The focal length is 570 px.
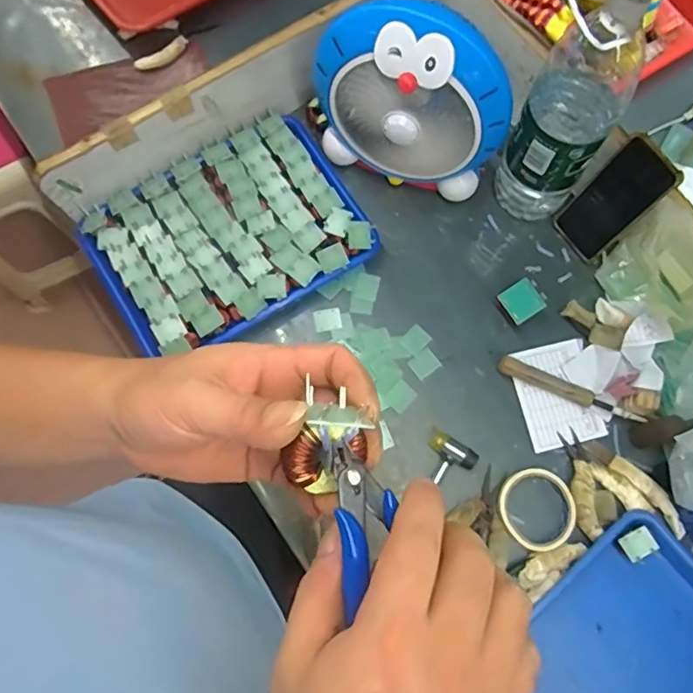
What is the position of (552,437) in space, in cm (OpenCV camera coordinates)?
(26.2, 11.5, 70.6)

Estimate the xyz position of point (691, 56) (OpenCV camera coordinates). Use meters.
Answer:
(0.559, -0.470, 0.895)

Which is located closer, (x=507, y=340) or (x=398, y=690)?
(x=398, y=690)

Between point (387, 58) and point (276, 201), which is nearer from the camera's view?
point (387, 58)

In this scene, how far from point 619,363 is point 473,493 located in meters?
0.25

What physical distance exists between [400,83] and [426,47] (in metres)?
0.04

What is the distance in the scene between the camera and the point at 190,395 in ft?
0.93

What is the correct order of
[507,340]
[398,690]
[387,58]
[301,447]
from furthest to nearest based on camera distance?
[507,340]
[387,58]
[301,447]
[398,690]

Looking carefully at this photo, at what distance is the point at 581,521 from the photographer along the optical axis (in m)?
0.66

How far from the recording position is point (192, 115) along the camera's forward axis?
0.73m

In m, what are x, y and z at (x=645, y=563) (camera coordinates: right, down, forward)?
(0.346, 0.251, 0.635)

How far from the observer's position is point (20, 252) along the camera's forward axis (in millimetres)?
1406

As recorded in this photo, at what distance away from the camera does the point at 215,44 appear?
913 millimetres

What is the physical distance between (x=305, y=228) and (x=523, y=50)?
373mm

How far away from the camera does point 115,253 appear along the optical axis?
0.74 m

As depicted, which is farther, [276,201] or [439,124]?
[276,201]

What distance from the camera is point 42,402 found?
12.76 inches

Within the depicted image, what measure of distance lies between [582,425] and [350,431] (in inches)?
20.79

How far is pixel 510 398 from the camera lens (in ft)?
2.39

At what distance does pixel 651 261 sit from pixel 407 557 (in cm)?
55.8

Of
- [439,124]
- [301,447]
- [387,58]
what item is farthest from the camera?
[439,124]

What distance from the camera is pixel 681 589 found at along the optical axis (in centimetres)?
63.2

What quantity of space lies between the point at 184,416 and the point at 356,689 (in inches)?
5.72
